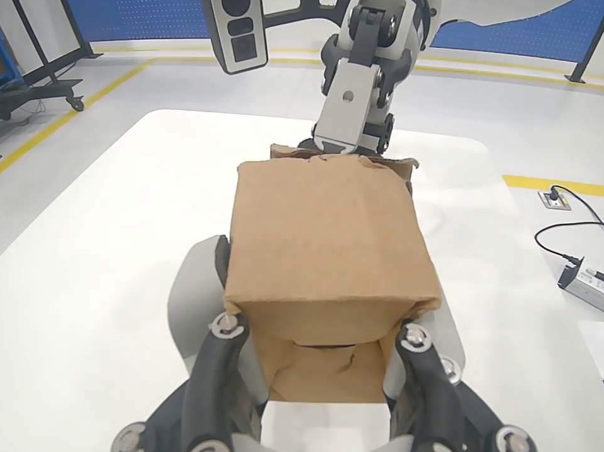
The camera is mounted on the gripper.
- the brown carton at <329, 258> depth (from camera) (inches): 3.9
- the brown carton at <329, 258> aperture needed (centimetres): 6.7
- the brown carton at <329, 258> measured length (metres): 0.103
